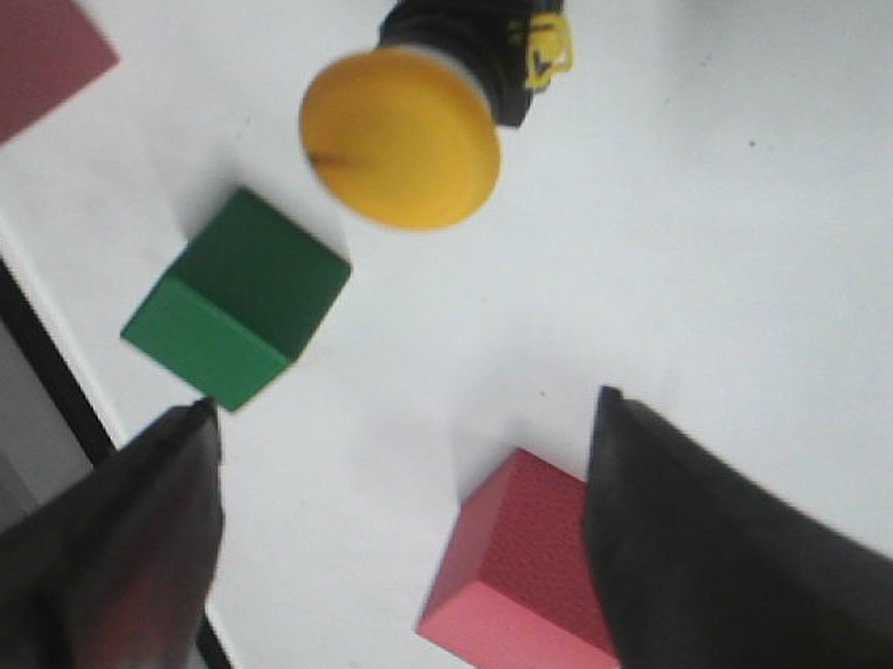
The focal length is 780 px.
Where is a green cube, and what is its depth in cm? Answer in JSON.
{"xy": [237, 300], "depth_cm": 22.8}
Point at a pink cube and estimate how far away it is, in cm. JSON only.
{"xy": [524, 573], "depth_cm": 25.9}
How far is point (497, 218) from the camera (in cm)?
22.7
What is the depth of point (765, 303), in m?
0.21
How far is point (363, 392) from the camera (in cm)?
30.0
